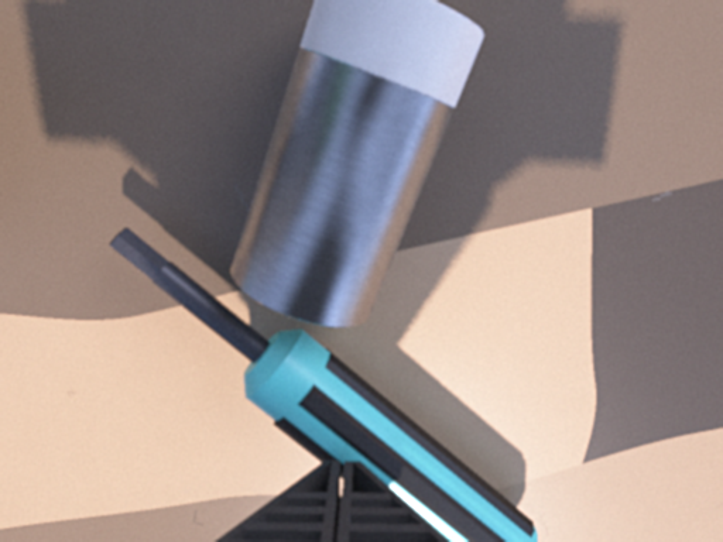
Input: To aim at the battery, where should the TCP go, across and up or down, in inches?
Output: right 0.1; up 2.6
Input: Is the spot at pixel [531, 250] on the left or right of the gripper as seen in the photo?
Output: right
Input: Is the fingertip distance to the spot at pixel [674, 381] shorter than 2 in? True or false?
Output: false
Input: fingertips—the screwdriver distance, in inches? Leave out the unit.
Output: 0.7
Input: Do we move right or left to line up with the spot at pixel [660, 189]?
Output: right
